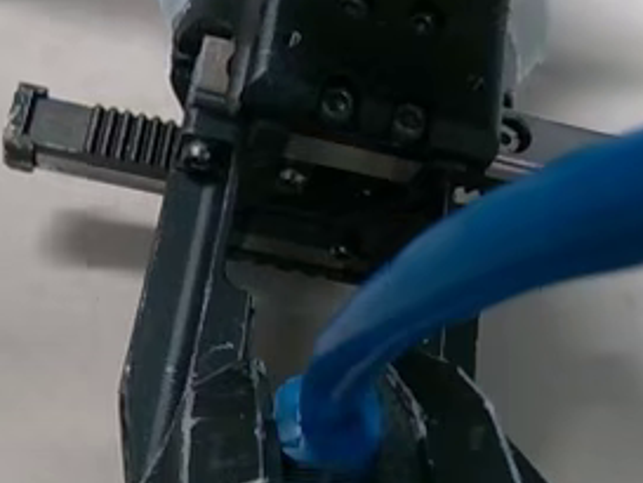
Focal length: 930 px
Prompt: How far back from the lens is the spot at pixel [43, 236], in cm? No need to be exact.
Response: 17 centimetres

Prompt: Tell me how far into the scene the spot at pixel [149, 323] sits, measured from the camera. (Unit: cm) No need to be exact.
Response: 12 centimetres

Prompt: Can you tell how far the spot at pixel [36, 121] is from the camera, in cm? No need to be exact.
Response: 14 centimetres

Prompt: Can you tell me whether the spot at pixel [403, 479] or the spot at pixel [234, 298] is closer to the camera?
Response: The spot at pixel [403, 479]

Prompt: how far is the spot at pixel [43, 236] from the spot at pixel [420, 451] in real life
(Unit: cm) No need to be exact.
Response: 11 centimetres

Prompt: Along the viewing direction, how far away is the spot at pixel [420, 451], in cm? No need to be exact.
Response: 7 centimetres

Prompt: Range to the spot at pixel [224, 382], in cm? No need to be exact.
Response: 8 centimetres

